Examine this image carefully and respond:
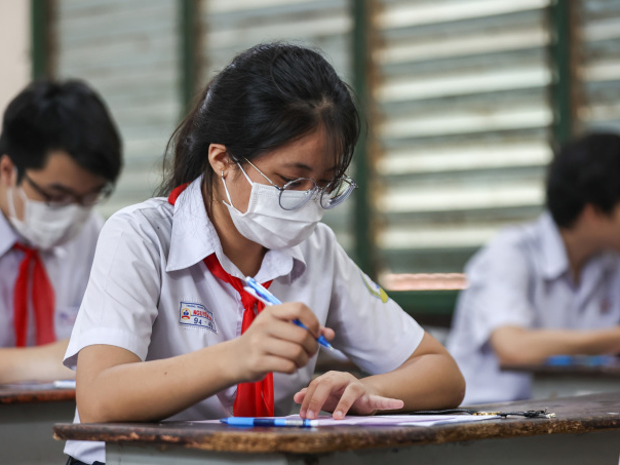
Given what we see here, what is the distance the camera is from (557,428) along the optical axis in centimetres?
259

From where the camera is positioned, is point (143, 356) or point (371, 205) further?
point (371, 205)

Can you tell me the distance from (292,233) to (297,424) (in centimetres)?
90

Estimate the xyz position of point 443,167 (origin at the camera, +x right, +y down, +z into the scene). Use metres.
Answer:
(0.61, -0.29, 7.87)

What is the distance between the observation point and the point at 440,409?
327cm

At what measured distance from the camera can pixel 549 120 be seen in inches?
294

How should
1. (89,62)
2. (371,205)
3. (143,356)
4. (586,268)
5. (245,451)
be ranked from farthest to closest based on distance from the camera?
(89,62) → (371,205) → (586,268) → (143,356) → (245,451)

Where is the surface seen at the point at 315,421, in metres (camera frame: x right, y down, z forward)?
(0.01, 0.27, 2.45)

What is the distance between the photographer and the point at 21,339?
4966 mm

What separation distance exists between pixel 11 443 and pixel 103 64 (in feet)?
20.4

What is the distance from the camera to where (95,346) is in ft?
8.97

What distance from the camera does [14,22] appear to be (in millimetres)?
9815

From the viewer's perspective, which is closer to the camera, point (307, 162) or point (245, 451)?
point (245, 451)

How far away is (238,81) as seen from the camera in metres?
3.17

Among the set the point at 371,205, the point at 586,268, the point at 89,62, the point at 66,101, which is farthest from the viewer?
the point at 89,62

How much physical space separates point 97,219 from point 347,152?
2.65 m

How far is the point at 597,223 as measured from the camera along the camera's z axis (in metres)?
6.19

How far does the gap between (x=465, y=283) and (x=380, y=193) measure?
68 cm

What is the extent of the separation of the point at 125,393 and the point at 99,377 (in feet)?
0.38

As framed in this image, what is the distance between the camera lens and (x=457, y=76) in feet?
25.7

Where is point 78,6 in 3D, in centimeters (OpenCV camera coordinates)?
(-131, -128, 983)

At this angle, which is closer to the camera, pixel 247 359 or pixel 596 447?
pixel 247 359

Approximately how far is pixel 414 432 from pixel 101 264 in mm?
855
